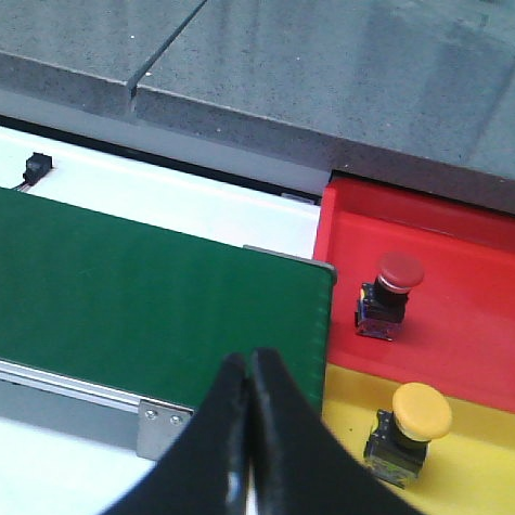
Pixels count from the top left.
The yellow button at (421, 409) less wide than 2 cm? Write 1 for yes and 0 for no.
0
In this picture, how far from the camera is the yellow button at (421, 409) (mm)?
around 338 mm
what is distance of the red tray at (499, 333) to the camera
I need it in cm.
around 49.9 cm
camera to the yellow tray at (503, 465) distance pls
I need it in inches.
around 15.7 in
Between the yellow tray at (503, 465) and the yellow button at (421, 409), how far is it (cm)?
around 11.8 cm
